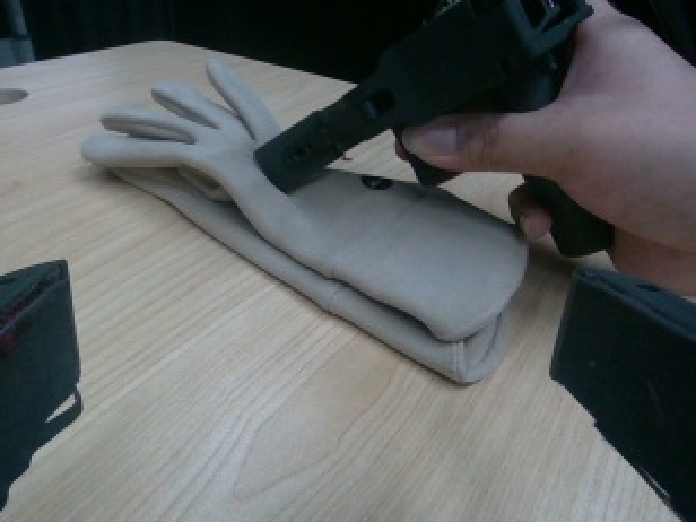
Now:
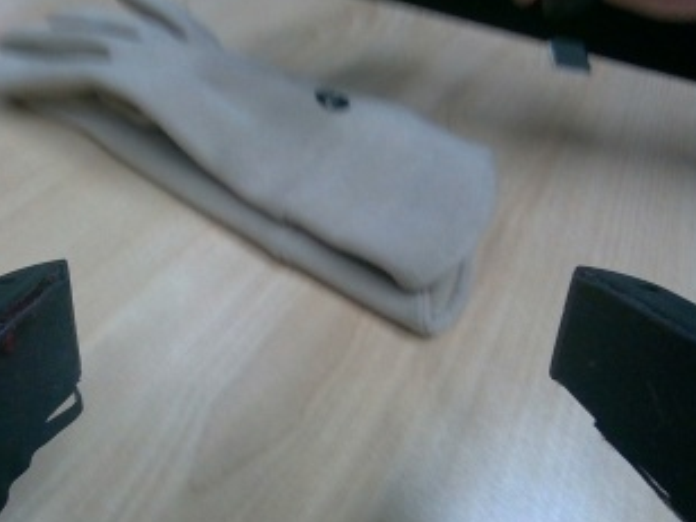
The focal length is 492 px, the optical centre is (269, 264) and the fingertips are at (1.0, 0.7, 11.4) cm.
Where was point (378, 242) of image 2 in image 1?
[415, 296]
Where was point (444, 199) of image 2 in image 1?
[479, 263]
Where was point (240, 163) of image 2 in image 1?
[296, 230]
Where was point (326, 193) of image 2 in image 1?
[369, 255]
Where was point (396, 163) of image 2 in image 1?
[434, 232]
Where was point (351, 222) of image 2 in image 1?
[391, 279]
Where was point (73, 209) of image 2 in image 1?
[151, 261]
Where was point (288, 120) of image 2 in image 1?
[339, 198]
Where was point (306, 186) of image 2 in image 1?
[352, 249]
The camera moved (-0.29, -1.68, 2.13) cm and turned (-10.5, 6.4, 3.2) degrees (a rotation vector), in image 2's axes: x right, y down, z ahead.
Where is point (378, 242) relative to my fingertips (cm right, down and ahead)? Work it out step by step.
Match in image 1: (415, 296)
Lens distortion: small
Without the rotation = (415, 296) rotated by (10.5, -6.4, -3.2) degrees = (357, 199)
Parallax in y = 199 - 242 = -43 px
Pixels from centre = 199 - 264 = -65 px
Depth = (focal length × move down - pixels from centre × move ahead) / parallax = (492 × (-1.68) - (-65) × 2.13) / (-43) = (-826.56 - (-138.45)) / (-43) = -688.11 / (-43) = 16.0 cm
Right of the camera = (x - centre x) × depth / focal length = (378 - 269) × 16.0 / 492 = 3.5 cm
Down from the camera = (y - centre y) × depth / focal length = (242 - 264) × 16.0 / 492 = -0.7 cm
From the fingertips = (right, down, depth) - fingertips = (3.5, -0.7, 16.0) - (1.0, 0.7, 11.4) = (2.5, -1.4, 4.6) cm
If I closed now, would that point be between the fingertips? no
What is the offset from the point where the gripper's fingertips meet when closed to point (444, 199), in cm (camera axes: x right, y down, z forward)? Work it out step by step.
Match in image 1: (479, 263)
Lens distortion: small
Without the rotation = (479, 263) rotated by (10.5, -6.4, -3.2) degrees = (417, 164)
Parallax in y = 164 - 199 = -35 px
Pixels from centre = 164 - 264 = -100 px
Depth = (focal length × move down - pixels from centre × move ahead) / parallax = (492 × (-1.68) - (-100) × 2.13) / (-35) = (-826.56 - (-213)) / (-35) = -613.56 / (-35) = 17.5 cm
Right of the camera = (x - centre x) × depth / focal length = (444 - 269) × 17.5 / 492 = 6.2 cm
Down from the camera = (y - centre y) × depth / focal length = (199 - 264) × 17.5 / 492 = -2.3 cm
From the fingertips = (right, down, depth) - fingertips = (6.2, -2.3, 17.5) - (1.0, 0.7, 11.4) = (5.2, -3.0, 6.1) cm
If I closed now, would that point be between the fingertips? no
